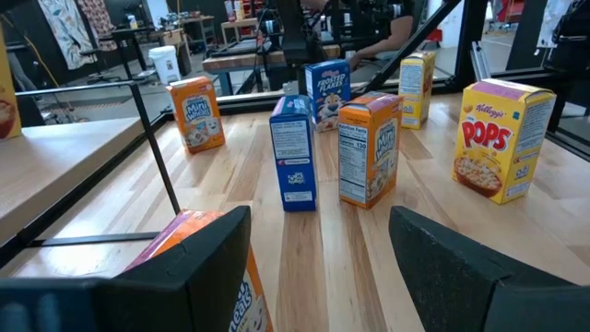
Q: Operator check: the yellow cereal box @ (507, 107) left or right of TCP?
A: Right.
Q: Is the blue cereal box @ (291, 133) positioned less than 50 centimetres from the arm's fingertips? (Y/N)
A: Y.
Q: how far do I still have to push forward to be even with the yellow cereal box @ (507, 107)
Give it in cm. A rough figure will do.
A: About 21 centimetres.
